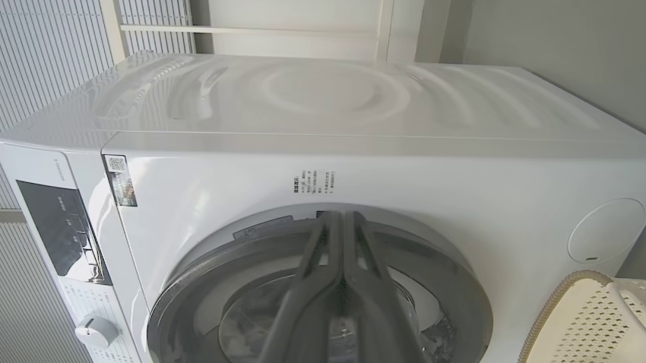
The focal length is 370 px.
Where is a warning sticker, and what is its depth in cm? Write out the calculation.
Position in the image: (314, 181)
Edges: (292, 182), (335, 182)
Size in the image = 335 - 292 = 43 px
Actual size ≈ 4.6 cm
Distance from the camera = focal length * actual size / size in the image = 370 * 4.6 / 43 = 39.6 cm
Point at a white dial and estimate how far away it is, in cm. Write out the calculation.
Position in the image: (94, 331)
Edges: (82, 320), (110, 344)
Size in the image = sqrt((110 - 82)^2 + (344 - 320)^2) = 37 px
Actual size ≈ 5.3 cm
Distance from the camera = focal length * actual size / size in the image = 370 * 5.3 / 37 = 53.0 cm
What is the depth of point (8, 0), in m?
1.011
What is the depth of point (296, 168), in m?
0.396
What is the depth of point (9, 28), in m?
1.046
